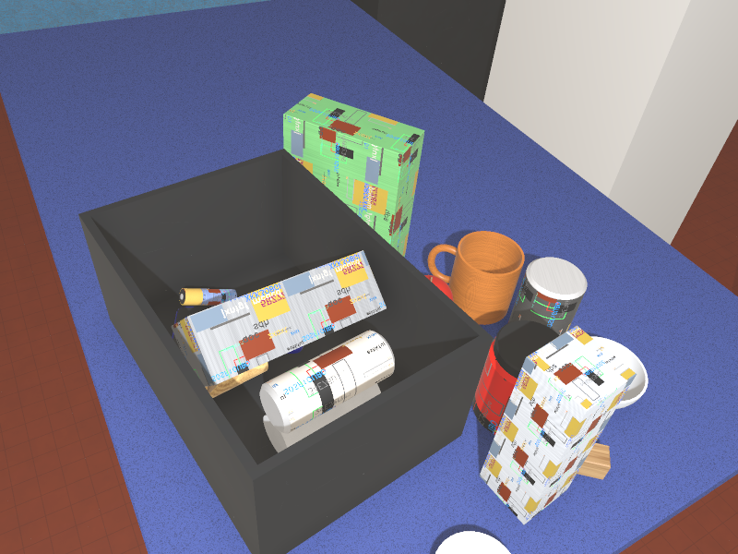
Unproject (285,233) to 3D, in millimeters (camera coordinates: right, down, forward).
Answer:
(-117, -61, 884)

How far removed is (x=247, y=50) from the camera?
138.7 cm

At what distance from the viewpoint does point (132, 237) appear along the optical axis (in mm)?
737

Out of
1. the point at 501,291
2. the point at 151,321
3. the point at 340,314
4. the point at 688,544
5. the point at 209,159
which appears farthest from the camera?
the point at 688,544

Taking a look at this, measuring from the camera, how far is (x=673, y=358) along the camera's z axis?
2.727 feet

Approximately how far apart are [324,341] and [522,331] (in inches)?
9.99

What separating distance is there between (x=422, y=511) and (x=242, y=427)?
0.22 metres

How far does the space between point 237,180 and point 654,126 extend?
1391mm

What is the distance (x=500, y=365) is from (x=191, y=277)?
0.42 meters

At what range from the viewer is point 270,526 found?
0.55 m

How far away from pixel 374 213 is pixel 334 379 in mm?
280

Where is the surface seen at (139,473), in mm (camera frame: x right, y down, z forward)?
(-238, 204, 657)

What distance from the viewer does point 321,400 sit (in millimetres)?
603

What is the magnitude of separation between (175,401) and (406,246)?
417 millimetres

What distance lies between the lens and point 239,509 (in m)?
0.57

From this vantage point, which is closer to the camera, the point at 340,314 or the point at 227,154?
the point at 340,314

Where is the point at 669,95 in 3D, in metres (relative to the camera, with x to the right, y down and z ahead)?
(0.802, -0.484, 1.688)

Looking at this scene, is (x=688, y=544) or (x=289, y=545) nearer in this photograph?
(x=289, y=545)

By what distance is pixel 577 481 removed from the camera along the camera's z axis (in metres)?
0.69

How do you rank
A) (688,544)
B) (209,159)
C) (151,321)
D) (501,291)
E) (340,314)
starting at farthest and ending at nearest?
1. (688,544)
2. (209,159)
3. (501,291)
4. (340,314)
5. (151,321)

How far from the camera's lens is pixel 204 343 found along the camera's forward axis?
0.60 meters

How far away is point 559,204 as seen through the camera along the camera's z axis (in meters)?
1.06

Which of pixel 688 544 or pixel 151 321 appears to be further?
pixel 688 544
